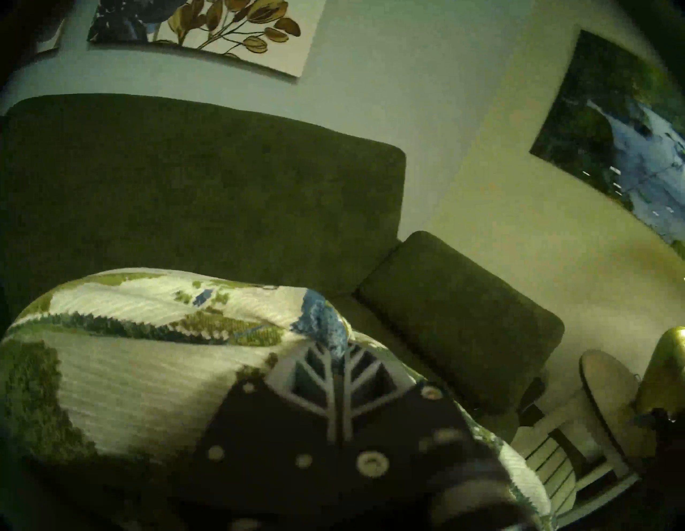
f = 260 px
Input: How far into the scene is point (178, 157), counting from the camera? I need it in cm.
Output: 40.8
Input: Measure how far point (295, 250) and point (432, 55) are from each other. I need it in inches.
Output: 41.0
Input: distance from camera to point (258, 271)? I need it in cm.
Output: 55.4
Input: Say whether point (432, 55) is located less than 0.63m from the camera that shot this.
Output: No
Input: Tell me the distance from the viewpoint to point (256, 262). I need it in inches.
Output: 21.5
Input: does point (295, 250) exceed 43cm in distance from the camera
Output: Yes
